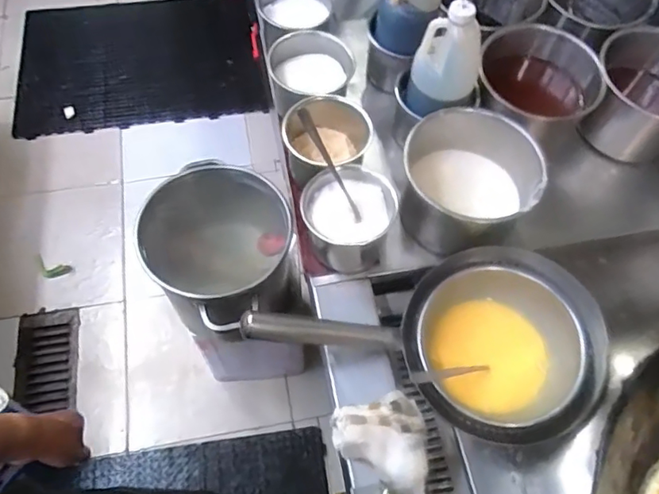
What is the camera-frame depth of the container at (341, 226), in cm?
74.7
